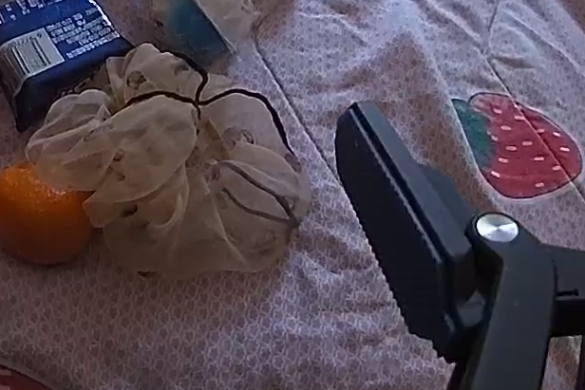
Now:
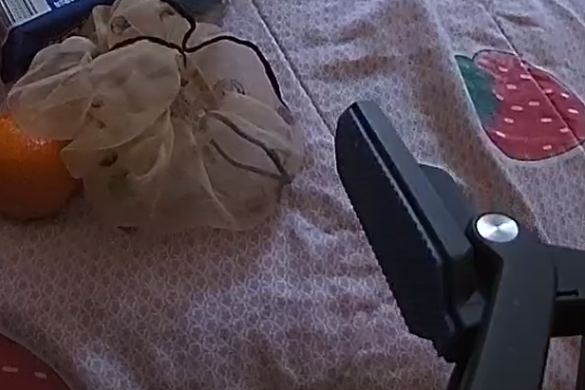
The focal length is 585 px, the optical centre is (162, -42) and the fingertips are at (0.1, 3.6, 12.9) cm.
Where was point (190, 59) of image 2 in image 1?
[203, 111]
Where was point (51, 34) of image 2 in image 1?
[65, 84]
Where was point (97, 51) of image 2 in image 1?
[114, 105]
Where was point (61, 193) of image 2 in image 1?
[80, 239]
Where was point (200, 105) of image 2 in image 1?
[212, 154]
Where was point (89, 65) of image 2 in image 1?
[109, 121]
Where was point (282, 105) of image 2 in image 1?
[289, 152]
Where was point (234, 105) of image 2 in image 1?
[244, 154]
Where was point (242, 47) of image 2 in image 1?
[251, 99]
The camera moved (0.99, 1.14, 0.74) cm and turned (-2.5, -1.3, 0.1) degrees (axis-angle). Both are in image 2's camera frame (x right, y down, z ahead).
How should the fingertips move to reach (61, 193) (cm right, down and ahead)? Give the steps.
In image 1: (80, 239)
Lens distortion: noticeable, but triangulation still works here
Without the rotation = (80, 239) rotated by (2.5, 1.3, -0.1) degrees = (95, 208)
Disparity in x = 95 - 61 = 34 px
Pixels from centre = 95 - 162 = -67 px
Depth = (focal length · move right - pixels from centre · move ahead) / disparity = (585 · 0.99 - (-67) · 0.74) / 34 = (579.15 - (-49.58)) / 34 = 628.73 / 34 = 18.5 cm
Right of the camera ≈ -3.4 cm
Down from the camera ≈ 8.0 cm
Offset = (right, down, depth) - fingertips = (-3.4, 8.0, 18.5) - (0.1, 3.6, 12.9) = (-3.5, 4.4, 5.6) cm
Between the fingers? no
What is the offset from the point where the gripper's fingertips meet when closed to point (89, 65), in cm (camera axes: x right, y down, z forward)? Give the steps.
In image 1: (109, 121)
Lens distortion: small
Without the rotation = (109, 121) rotated by (2.5, 1.3, -0.1) degrees = (123, 94)
Disparity in x = 123 - 89 = 34 px
Pixels from centre = 123 - 162 = -39 px
Depth = (focal length · move right - pixels from centre · move ahead) / disparity = (585 · 0.99 - (-39) · 0.74) / 34 = (579.15 - (-28.86)) / 34 = 608.01 / 34 = 17.9 cm
Right of the camera = (x - centre x) · depth / focal length = (89 - 162) · 17.9 / 585 = -2.2 cm
Down from the camera = (y - centre y) · depth / focal length = (65 - (-42)) · 17.9 / 585 = 3.3 cm
Offset = (right, down, depth) - fingertips = (-2.2, 3.3, 17.9) - (0.1, 3.6, 12.9) = (-2.3, -0.3, 5.0) cm
Between the fingers? no
